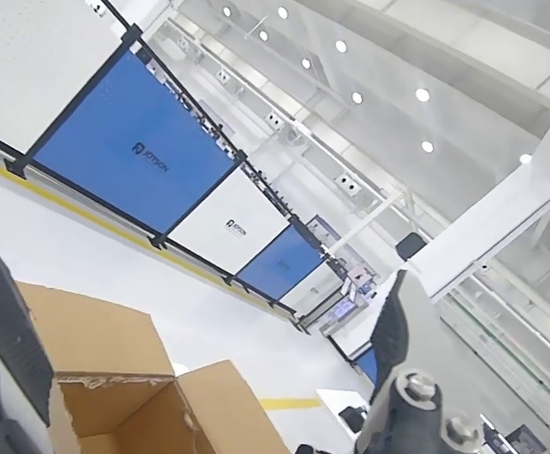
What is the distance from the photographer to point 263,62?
24.807 ft

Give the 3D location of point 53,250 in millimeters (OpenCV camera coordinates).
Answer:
(-1232, 128, 2025)

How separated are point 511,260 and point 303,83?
4732 mm

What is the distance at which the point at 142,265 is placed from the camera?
9.600 feet

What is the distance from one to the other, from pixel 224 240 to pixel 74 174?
1764mm

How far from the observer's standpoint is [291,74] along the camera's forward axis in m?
7.65

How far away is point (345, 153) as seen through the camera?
7.62m

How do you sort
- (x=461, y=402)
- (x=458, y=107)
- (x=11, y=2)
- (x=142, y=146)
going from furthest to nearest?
(x=458, y=107)
(x=142, y=146)
(x=11, y=2)
(x=461, y=402)

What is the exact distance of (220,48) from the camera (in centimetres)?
744.5

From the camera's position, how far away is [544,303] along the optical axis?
706.1cm

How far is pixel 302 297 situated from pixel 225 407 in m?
5.16

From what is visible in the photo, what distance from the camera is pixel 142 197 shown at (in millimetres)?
3085

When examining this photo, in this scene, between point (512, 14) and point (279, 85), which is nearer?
point (512, 14)

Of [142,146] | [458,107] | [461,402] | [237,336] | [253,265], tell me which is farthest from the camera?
[458,107]

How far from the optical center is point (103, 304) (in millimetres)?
549

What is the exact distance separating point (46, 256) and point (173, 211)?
5.052 feet

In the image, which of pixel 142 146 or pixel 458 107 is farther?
pixel 458 107

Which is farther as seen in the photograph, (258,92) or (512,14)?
(258,92)

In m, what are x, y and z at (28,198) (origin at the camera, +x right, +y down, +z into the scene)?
(-1.487, -0.183, 2.180)

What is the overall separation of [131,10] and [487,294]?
304.90 inches

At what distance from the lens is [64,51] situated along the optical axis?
2086 mm

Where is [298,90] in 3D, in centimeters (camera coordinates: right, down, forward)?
(40.8, -250.4, 763.9)

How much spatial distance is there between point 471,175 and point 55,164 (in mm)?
6523
